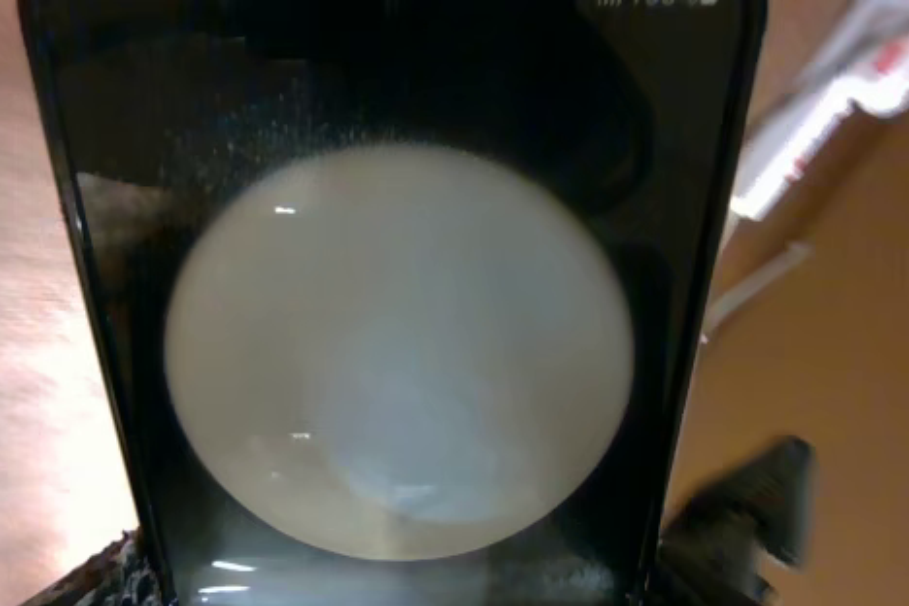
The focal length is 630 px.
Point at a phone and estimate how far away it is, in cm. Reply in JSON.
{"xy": [202, 90], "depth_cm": 6.6}
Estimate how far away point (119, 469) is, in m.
0.24
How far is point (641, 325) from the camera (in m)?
0.08
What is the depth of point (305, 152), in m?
0.07
